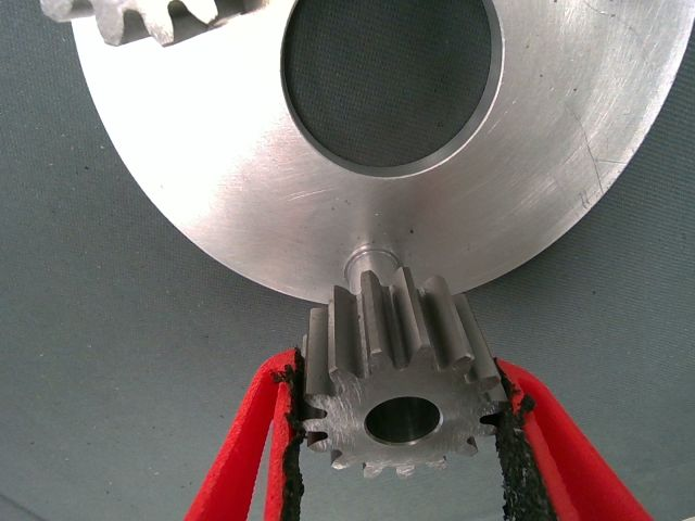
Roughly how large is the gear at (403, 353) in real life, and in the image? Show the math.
True span ≈ 4.5 cm
Opposite edges: (403, 268), (405, 475)
Apparent span = √((405 - 403)² + (475 - 268)²) = 207 px
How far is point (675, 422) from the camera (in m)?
0.189
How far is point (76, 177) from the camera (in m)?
0.110
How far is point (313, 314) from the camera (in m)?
0.088
